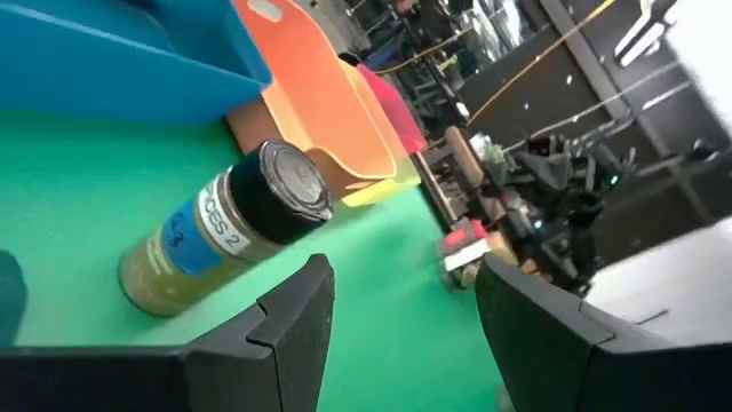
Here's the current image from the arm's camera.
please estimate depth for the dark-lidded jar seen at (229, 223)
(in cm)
Approximately 15.9 cm.
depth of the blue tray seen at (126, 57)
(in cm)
Approximately 19.1 cm.
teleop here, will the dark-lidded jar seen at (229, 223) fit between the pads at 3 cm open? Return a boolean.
False
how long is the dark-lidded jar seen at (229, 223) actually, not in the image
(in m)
Approximately 0.116 m.
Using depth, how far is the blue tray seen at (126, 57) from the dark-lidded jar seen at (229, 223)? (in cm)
Approximately 11.3 cm.
